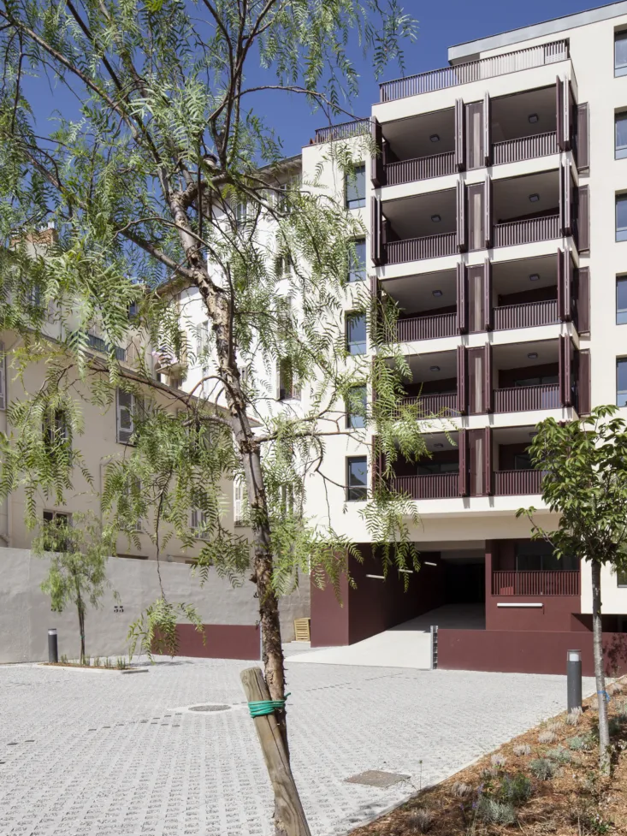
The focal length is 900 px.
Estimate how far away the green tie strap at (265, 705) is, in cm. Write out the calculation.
Edges: (248, 710), (285, 704)
True size ≈ 17.9 cm
Size in the image = sqrt((285 - 248)^2 + (710 - 704)^2) = 37 px
Distance = focal length * true size / size in the image = 900 * 17.9 / 37 = 435.4 cm
